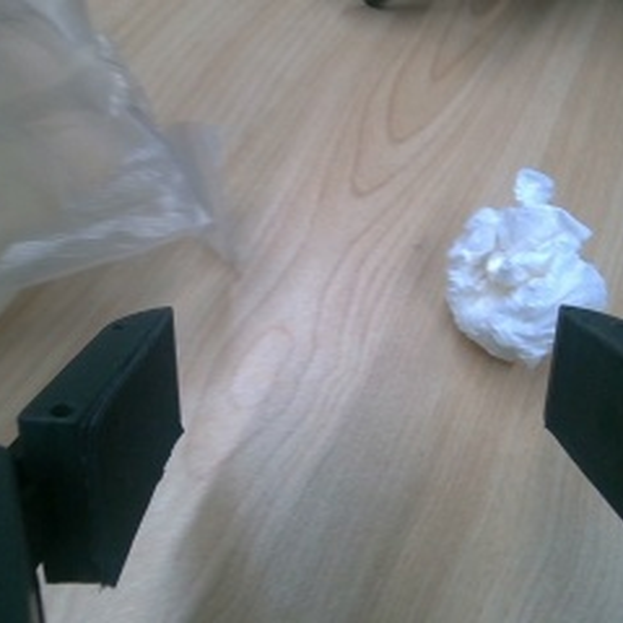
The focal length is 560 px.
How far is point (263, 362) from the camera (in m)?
0.145
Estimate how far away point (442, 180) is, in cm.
18.2
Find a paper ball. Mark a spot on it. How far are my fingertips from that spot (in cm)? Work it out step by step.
Where the fingertips would meet: at (357, 344), depth ≈ 11.2 cm
Paper ball: at (520, 281), depth ≈ 13.2 cm
Forward = object depth - fingertip depth = 13.2 - 11.2 = 2.0 cm
Right of the fingertips ≈ 4.0 cm
Down from the fingertips ≈ -1.3 cm
Total distance = √(forward² + right² + down²) = √(2.0² + 4.0² + (-1.3)²) = 4.7 cm
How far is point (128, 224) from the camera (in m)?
0.114
